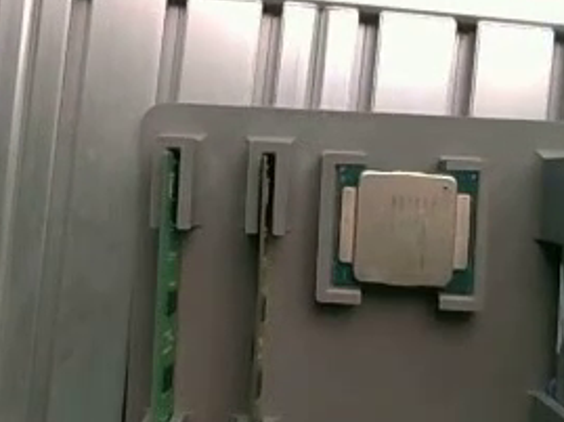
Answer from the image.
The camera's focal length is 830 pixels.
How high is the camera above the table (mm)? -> The camera is at 339 millimetres.
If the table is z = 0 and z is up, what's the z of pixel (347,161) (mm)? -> It's 15 millimetres up.
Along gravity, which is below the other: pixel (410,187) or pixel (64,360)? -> It's pixel (64,360).
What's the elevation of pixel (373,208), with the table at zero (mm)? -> Its height is 20 millimetres.
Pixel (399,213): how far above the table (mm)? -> It's 20 millimetres up.
